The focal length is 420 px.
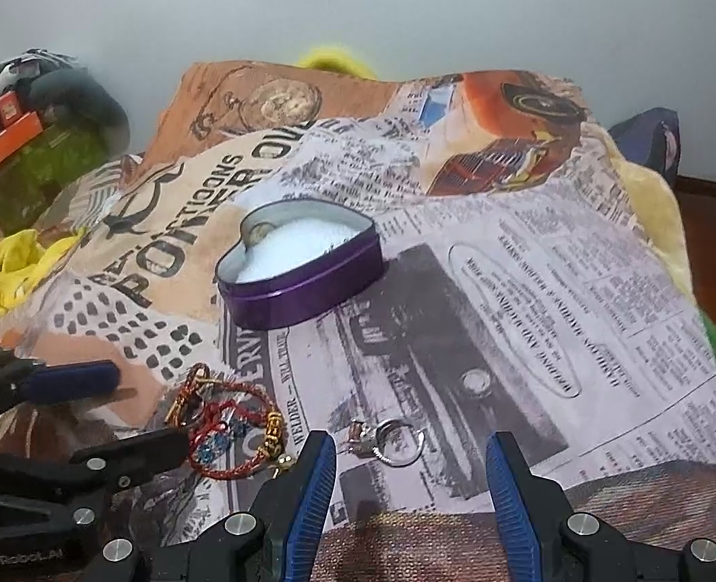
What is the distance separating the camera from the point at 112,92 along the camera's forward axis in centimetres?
142.8

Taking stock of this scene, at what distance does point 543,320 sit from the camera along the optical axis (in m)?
0.210

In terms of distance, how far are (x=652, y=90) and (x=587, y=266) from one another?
147.4 centimetres

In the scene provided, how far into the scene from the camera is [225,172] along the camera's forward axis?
40.5cm

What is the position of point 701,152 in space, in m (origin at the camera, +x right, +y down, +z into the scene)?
(1.358, -0.623, 1.232)

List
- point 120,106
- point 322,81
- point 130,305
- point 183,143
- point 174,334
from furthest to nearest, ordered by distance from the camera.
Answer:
point 120,106
point 322,81
point 183,143
point 130,305
point 174,334

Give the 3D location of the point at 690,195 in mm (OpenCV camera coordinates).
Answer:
(1383, -458, 1357)

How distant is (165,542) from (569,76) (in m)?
1.585

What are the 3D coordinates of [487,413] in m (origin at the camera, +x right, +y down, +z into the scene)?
(0.054, 0.051, 0.168)

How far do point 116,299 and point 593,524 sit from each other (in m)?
0.304

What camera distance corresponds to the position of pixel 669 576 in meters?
0.049

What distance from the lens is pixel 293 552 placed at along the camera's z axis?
2.73 inches

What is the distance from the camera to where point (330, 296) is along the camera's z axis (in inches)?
9.68

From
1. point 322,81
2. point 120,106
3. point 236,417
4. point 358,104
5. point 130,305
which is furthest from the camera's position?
point 120,106

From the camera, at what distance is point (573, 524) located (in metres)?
0.066

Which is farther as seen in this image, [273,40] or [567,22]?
[273,40]

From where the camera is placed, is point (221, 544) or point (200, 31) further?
point (200, 31)

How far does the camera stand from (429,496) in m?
0.142

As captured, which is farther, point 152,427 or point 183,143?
point 183,143

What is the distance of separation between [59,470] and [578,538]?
147 mm

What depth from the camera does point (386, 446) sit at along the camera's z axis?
0.165 m

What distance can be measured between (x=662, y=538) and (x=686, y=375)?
0.323 ft

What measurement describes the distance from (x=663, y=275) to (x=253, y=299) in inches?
10.39
